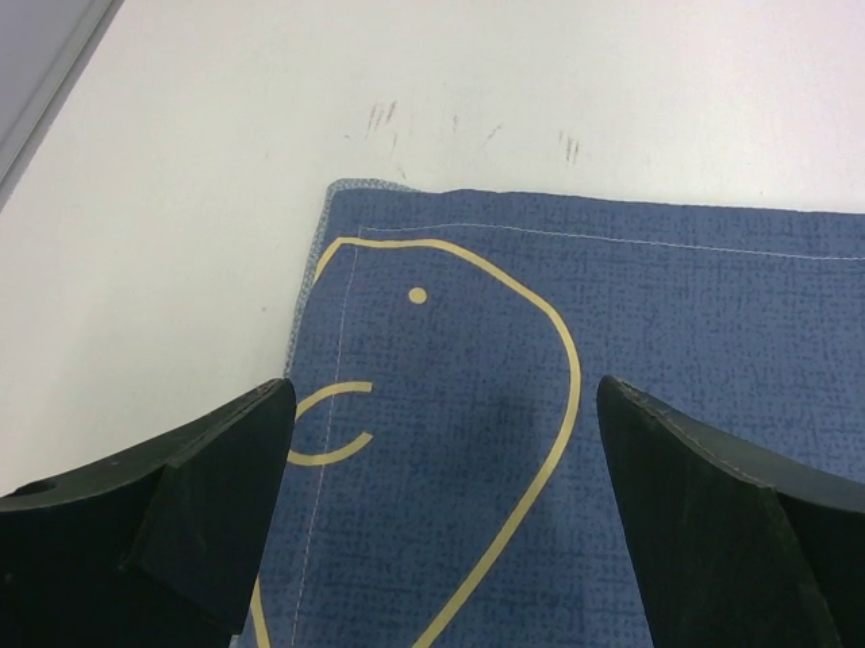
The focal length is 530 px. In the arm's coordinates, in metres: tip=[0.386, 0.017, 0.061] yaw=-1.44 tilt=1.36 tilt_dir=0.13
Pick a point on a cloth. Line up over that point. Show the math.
Cloth: pixel (469, 316)
Going straight down, the gripper lands at: (444, 435)
Offset right in the picture ≈ 0.010 m
Offset up in the picture ≈ 0.047 m
Picture right, in the arm's axes = (cos(yaw), sin(yaw)) = (cos(-1.44), sin(-1.44)) = (0.130, -0.991)
Picture up, in the arm's axes = (-sin(yaw), cos(yaw)) = (0.991, 0.130)
Move = offset right × picture right + offset up × picture up = 0.010 × (0.130, -0.991) + 0.047 × (0.991, 0.130) = (0.048, -0.004) m
New position = tip + move = (0.386, 0.017) + (0.048, -0.004) = (0.434, 0.013) m
Length of the move = √(0.048² + (-0.004)²) = 0.048 m
Lined up before the move (within 0.02 m)? 0.048 ≥ 0.02, so no
